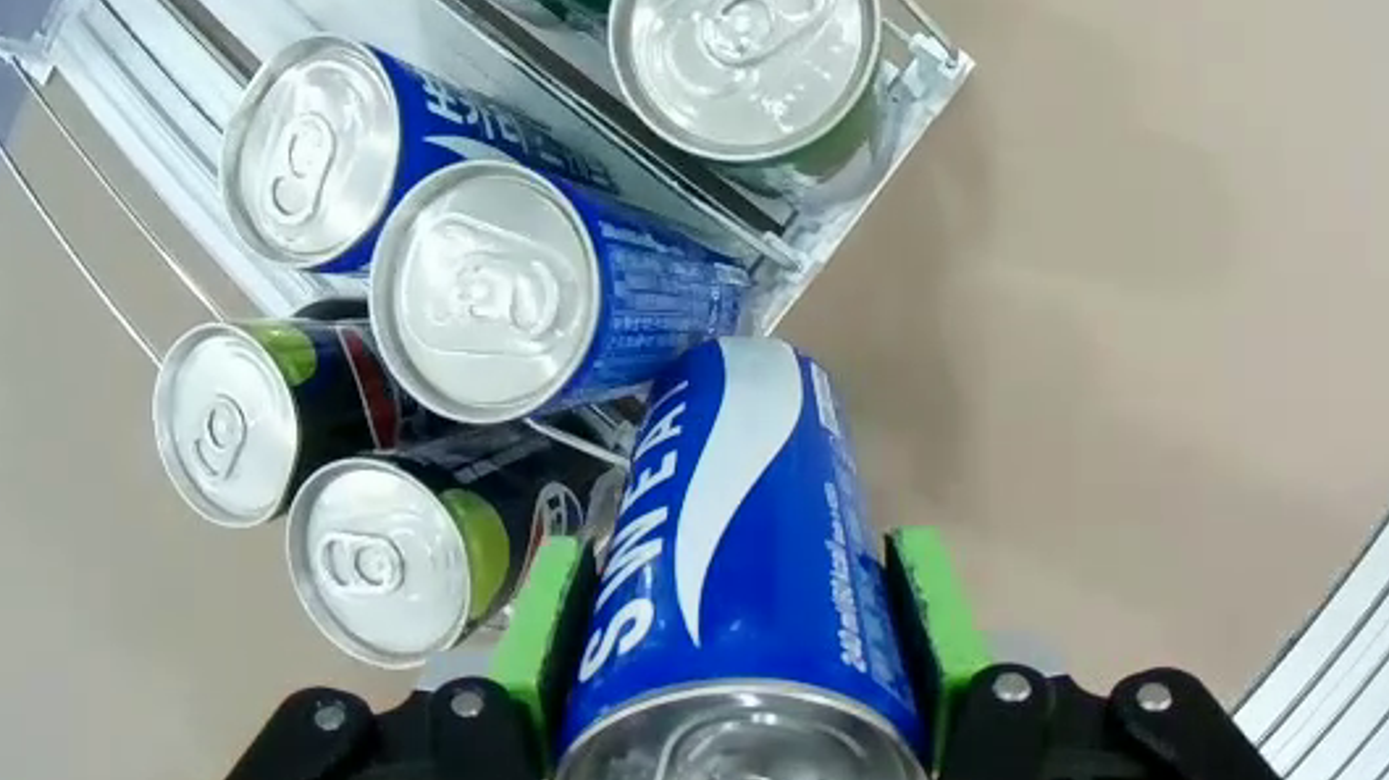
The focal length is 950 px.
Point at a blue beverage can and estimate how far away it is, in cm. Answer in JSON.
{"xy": [744, 739], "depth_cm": 10.1}
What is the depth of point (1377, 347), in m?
0.282
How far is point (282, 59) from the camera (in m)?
0.189
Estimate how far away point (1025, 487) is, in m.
0.304
